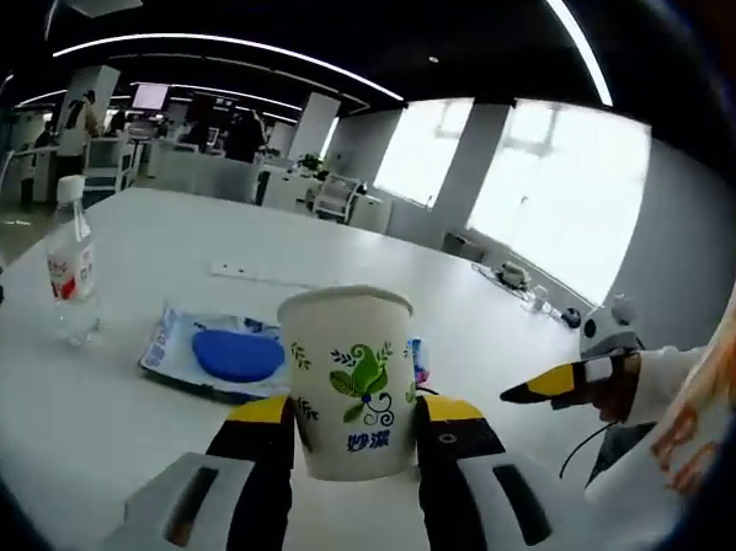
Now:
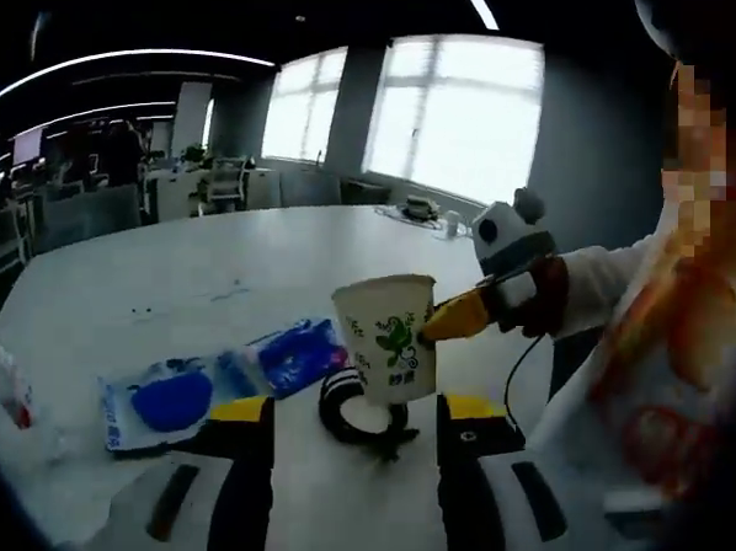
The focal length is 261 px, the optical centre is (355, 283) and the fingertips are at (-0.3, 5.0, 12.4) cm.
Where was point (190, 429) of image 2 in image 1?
[244, 385]
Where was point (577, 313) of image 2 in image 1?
[644, 403]
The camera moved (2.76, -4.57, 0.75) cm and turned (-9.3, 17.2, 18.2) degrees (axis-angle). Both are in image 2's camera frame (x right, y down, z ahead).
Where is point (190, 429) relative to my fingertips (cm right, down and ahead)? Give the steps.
Match in image 1: (244, 385)
Lens distortion: too large to triangulate
Depth ≈ 20.2 cm
Right of the camera ≈ -17.6 cm
Down from the camera ≈ 15.6 cm
Offset = (right, down, depth) − fingertips = (-17.6, 15.6, 20.2) − (-0.3, 5.0, 12.4) = (-17.3, 10.6, 7.8) cm
Between the fingers? no
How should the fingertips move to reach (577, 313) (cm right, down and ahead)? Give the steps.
Match in image 1: (644, 403)
Lens distortion: too large to triangulate
Depth ≈ 18.7 cm
Right of the camera ≈ 22.1 cm
Down from the camera ≈ 3.0 cm
Offset = (right, down, depth) − fingertips = (22.1, 3.0, 18.7) − (-0.3, 5.0, 12.4) = (22.4, -2.0, 6.3) cm
Between the fingers? no
